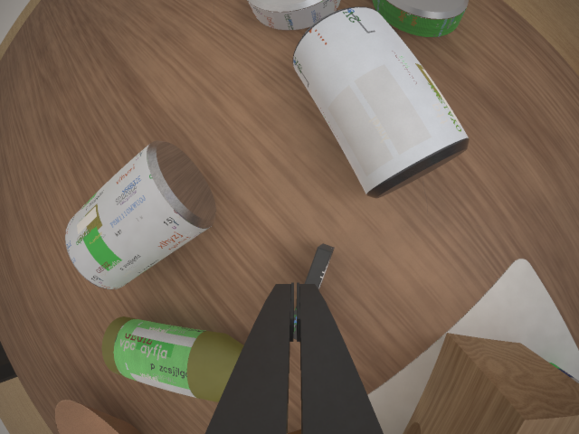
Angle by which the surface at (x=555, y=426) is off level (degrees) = 0
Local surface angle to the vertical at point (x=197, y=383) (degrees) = 87
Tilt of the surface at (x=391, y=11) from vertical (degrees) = 0
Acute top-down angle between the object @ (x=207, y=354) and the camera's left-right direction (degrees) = 1
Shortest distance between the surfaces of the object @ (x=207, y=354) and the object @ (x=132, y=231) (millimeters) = 29
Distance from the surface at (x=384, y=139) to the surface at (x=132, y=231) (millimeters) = 160
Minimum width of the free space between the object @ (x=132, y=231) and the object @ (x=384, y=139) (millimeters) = 100
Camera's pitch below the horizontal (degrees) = 79
